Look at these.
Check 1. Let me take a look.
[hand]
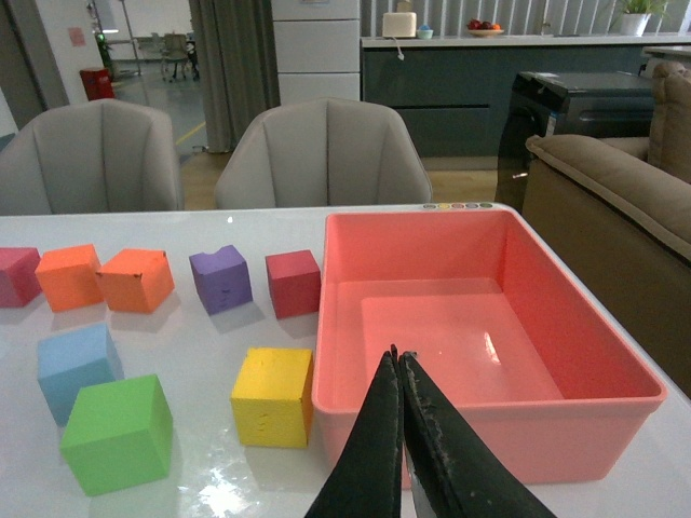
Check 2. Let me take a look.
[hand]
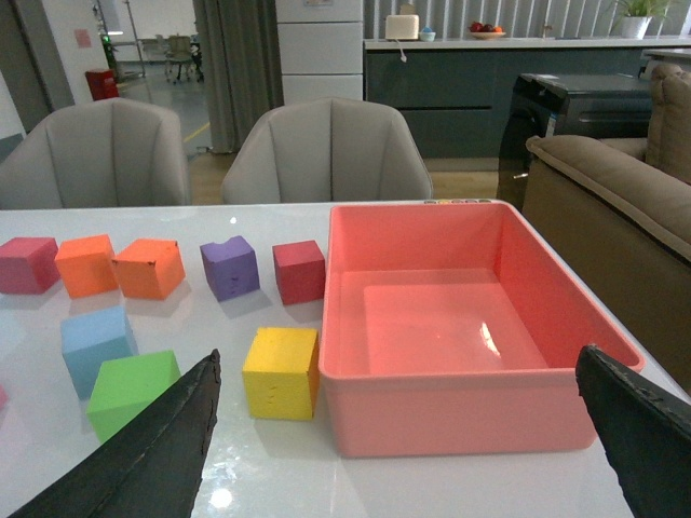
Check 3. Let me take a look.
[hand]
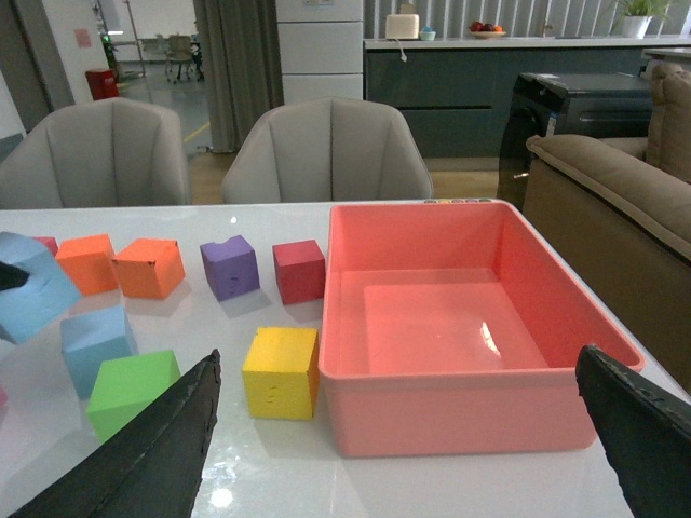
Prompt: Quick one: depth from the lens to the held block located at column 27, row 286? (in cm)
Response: ~35.8 cm

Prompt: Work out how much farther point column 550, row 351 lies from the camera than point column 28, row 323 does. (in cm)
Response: ~9.5 cm

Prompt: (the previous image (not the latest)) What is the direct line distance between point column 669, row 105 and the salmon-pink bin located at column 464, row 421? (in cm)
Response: ~155.9 cm

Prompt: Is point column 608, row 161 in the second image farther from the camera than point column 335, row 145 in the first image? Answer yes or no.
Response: Yes

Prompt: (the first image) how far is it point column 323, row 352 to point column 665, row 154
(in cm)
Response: ~156.0 cm

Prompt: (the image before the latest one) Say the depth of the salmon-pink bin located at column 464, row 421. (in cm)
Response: ~34.7 cm

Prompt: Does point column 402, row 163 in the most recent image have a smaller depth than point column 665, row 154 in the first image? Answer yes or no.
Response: Yes

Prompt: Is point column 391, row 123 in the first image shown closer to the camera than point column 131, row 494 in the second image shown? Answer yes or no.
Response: No

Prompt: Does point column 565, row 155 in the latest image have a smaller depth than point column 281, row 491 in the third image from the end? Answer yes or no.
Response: No

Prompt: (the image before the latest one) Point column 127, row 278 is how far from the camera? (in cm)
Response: ~57.4 cm

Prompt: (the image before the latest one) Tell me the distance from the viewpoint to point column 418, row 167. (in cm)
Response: ~99.0 cm

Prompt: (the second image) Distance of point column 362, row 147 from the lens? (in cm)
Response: ~105.0 cm

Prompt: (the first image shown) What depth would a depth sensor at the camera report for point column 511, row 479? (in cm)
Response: ~6.3 cm

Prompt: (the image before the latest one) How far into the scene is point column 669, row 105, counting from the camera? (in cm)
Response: ~139.1 cm

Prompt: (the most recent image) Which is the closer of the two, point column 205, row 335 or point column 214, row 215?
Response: Point column 205, row 335

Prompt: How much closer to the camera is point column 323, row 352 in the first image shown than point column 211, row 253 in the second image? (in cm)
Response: 21.8 cm

